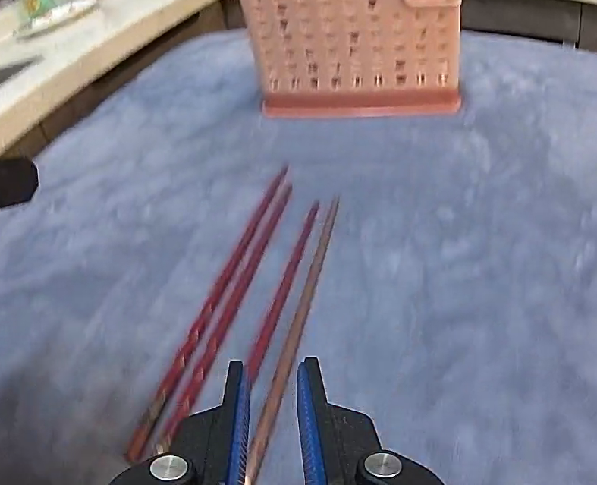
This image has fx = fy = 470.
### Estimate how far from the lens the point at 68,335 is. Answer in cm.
26.5

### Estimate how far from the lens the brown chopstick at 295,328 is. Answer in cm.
25.1

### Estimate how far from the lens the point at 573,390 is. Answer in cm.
19.8

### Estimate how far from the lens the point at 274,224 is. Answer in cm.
31.4

